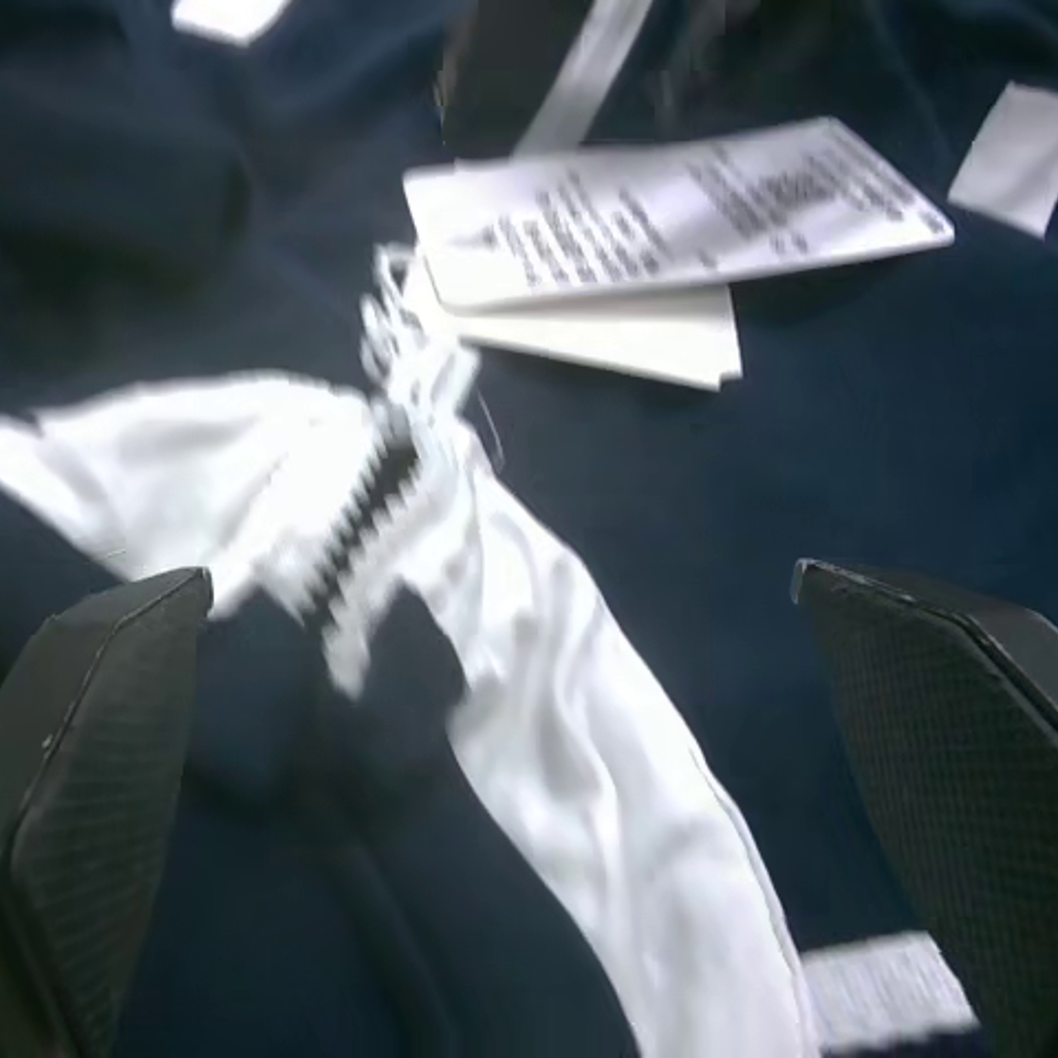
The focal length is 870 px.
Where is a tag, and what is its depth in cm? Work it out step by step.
Location: (801, 197)
Edge pixels: (418, 245), (908, 183)
Span in the image = sqrt((908 - 418)**2 + (245 - 183)**2) = 494 px
Physical span ~ 11.9 cm
Depth = focal length * physical span / span in the image = 870 * 11.9 / 494 = 21.0 cm
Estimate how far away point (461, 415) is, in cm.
17.0
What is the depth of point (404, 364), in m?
0.173
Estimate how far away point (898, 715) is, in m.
0.081
